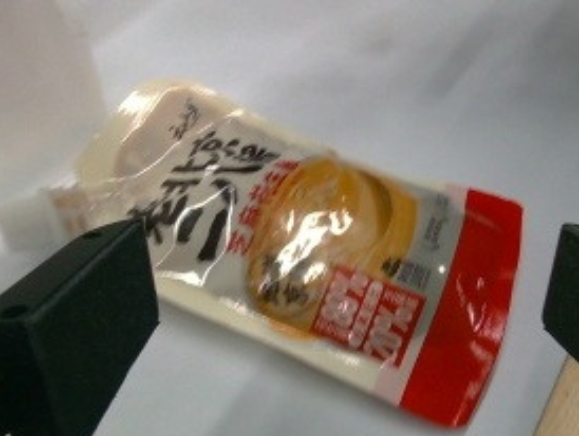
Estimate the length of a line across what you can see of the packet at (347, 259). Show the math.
Physical span ≈ 16.0 cm
Edge pixels: (86, 150), (503, 325)
Span in the image = √((503 − 86)² + (325 − 150)²) = 452 px
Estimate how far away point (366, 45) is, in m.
0.239
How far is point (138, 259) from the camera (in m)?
0.091
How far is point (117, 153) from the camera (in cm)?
17.5
